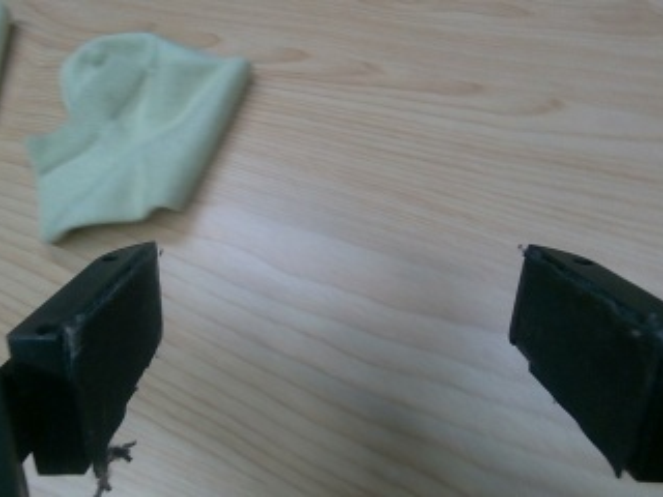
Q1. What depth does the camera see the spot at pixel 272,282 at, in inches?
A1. 6.5

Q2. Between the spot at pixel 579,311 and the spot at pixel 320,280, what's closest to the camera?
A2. spot at pixel 579,311

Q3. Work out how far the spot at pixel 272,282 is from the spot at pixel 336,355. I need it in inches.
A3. 1.4

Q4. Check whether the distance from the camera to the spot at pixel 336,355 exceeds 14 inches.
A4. no

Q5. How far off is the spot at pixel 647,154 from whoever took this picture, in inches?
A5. 7.5

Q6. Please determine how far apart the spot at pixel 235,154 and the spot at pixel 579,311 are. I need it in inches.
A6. 6.0

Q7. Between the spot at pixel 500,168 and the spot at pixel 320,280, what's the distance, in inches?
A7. 3.4

